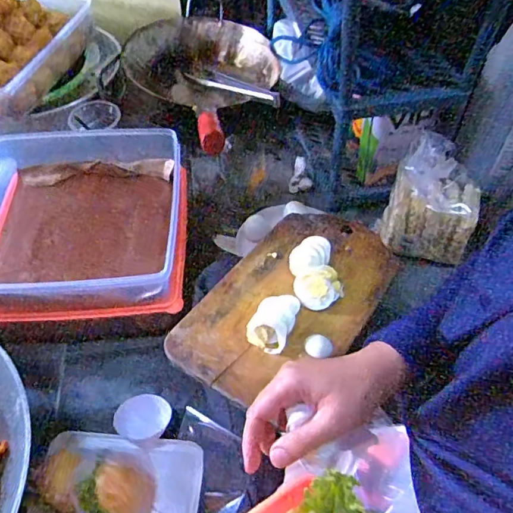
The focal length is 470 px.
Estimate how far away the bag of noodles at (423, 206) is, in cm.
71.8
